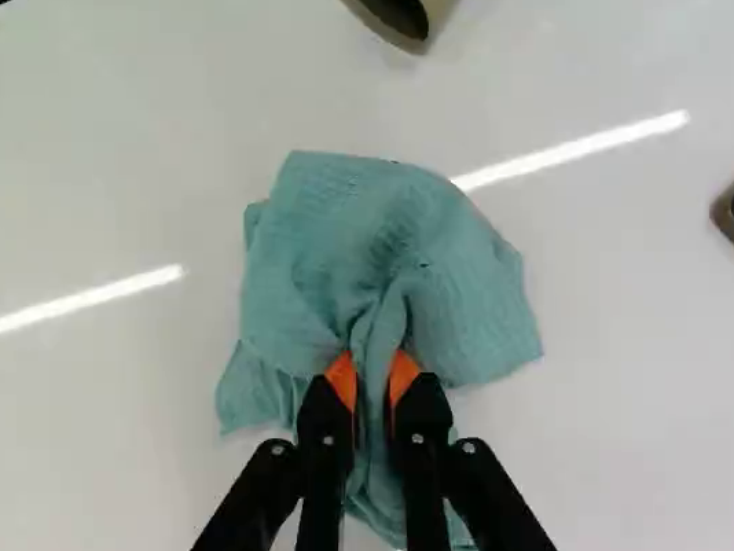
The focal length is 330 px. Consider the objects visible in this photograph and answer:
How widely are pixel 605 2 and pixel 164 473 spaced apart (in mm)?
467

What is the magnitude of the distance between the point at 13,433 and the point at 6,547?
0.074m

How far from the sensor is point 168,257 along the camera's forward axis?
22.8 cm

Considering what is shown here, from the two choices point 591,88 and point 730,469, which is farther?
point 591,88

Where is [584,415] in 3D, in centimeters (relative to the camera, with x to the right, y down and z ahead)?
(14.0, 9.0, 20.1)

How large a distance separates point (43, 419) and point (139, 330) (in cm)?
8.5

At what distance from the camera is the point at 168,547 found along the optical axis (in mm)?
187

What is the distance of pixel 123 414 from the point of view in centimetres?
20.5

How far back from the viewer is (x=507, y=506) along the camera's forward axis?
9.4 centimetres

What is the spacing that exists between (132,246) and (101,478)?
0.153m

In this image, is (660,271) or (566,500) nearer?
(566,500)

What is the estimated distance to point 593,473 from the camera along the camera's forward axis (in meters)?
0.193

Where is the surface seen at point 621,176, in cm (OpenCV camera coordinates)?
(18.0, -6.9, 23.5)

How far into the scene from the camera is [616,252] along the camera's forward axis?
0.733 feet

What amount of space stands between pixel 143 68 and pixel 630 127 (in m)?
0.361

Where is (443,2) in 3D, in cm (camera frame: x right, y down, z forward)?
(5.2, -18.3, 23.6)

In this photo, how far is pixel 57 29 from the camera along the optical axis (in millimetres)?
268

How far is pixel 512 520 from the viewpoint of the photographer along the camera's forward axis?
9.0 centimetres

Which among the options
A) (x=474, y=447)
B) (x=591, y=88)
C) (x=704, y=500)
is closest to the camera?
(x=474, y=447)

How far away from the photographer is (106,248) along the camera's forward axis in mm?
229

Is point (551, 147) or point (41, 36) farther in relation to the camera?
point (41, 36)

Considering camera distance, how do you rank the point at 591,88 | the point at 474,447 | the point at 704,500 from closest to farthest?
the point at 474,447 → the point at 704,500 → the point at 591,88

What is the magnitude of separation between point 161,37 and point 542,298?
34.0 centimetres
